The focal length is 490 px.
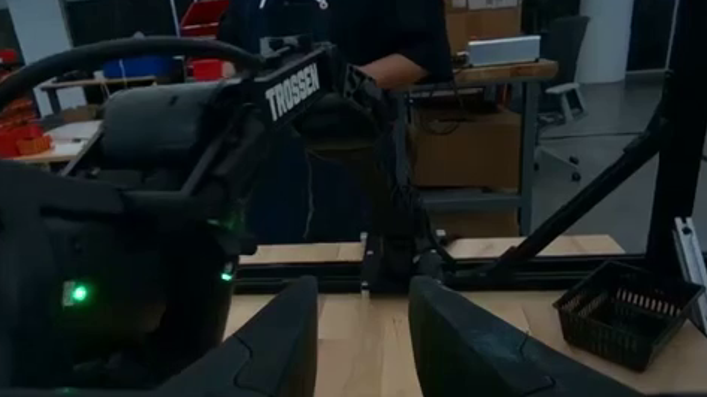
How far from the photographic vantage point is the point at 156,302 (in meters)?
0.19

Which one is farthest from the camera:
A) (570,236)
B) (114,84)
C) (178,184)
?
(114,84)

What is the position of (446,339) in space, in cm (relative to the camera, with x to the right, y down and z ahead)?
(1.6, 2.4, 8.3)

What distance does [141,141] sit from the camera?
0.701 feet

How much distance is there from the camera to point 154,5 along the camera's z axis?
5.06 metres

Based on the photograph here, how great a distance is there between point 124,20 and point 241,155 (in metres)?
5.76

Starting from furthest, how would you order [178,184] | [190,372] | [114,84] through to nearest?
1. [114,84]
2. [178,184]
3. [190,372]

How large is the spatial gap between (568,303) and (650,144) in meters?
0.23

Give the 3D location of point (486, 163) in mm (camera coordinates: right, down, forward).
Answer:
(691, -181, 2583)

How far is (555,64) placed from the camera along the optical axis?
2.23 metres

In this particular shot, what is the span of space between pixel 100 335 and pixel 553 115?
13.056 ft

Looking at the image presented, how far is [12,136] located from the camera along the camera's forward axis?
8.675 ft

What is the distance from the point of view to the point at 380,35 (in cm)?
106.6

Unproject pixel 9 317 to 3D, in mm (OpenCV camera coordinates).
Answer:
(-100, 34, 132)

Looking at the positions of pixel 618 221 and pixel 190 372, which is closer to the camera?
pixel 190 372

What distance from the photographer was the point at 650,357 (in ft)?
1.74

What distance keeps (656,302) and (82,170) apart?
2.287ft

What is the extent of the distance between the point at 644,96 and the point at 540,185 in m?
2.74

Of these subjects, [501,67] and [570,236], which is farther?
[501,67]

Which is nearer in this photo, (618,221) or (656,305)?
(656,305)

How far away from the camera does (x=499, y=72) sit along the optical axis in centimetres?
226.9

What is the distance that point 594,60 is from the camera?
5.39 m

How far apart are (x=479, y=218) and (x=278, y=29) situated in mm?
1757
